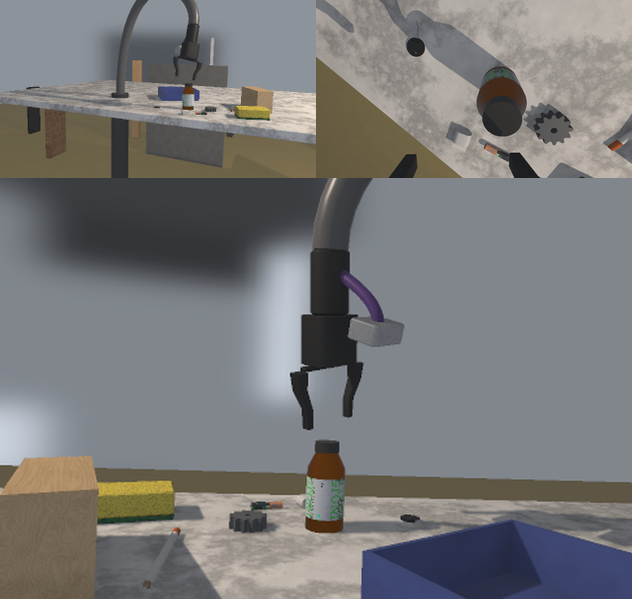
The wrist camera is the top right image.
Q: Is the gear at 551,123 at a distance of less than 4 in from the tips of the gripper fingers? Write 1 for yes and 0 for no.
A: 0
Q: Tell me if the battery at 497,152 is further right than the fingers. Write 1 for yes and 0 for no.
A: 1
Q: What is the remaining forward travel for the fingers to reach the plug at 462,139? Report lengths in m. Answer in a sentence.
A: The along-axis distance from the fingertips to the plug at 462,139 works out to 0.122 m.
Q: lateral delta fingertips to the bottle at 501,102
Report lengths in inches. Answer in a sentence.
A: Lining my fingers up with the bottle at 501,102 takes a sideways move of 1.1 in right.
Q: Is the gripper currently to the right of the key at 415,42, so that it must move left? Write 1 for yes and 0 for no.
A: 1
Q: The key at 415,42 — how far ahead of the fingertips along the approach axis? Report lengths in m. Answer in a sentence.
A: The axial distance from the jaws to the key at 415,42 is 0.125 m.
